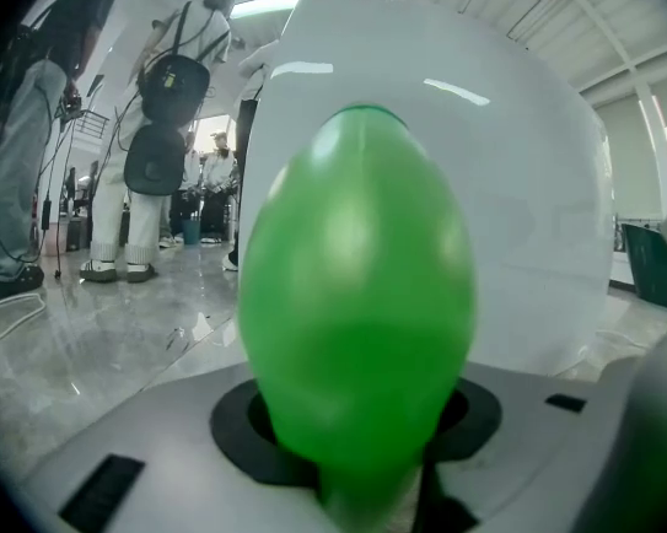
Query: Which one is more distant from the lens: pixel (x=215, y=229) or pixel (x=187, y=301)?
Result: pixel (x=215, y=229)
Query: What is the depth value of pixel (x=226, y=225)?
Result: 257 centimetres
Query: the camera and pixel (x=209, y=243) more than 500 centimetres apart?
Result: no
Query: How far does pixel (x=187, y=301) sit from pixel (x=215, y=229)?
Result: 248 centimetres
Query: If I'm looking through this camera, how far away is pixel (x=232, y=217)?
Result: 257 centimetres
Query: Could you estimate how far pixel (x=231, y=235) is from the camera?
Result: 263 centimetres
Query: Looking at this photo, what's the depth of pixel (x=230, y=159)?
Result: 233 centimetres
